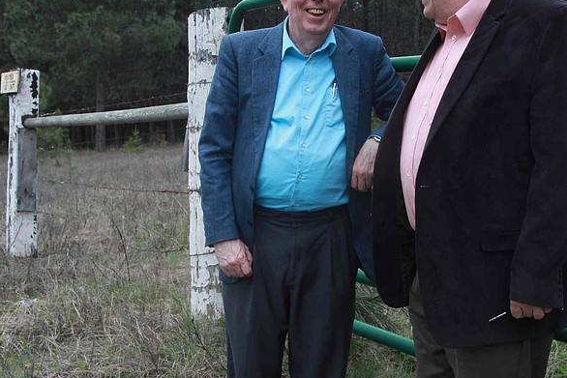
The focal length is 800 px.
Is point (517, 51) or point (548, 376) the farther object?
point (548, 376)

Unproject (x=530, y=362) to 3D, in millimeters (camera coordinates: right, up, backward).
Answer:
(663, -464, -2064)

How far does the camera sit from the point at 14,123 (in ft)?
20.7

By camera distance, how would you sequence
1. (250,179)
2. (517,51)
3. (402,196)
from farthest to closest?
(250,179)
(402,196)
(517,51)

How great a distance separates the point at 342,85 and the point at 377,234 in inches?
26.3

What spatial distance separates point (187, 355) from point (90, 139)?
33.0m

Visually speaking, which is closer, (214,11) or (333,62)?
(333,62)

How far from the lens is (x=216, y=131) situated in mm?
2810

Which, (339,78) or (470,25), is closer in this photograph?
(470,25)

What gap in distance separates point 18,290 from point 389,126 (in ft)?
12.2

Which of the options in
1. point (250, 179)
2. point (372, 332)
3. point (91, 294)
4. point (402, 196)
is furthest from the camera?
point (91, 294)

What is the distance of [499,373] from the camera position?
2.04 m

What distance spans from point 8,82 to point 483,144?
5087 millimetres

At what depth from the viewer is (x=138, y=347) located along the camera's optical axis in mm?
3838

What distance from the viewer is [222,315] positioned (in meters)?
3.90

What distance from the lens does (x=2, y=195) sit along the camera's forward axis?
1129 centimetres

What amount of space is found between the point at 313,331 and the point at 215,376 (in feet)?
2.91

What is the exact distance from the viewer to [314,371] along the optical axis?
9.39ft

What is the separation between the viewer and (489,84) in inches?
77.6

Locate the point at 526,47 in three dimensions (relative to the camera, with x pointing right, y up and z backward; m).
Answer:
(0.60, 0.35, -1.94)

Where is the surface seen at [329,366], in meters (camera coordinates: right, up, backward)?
(0.17, -0.65, -2.88)

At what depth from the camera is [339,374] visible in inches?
114

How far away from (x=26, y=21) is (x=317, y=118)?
94.7 feet
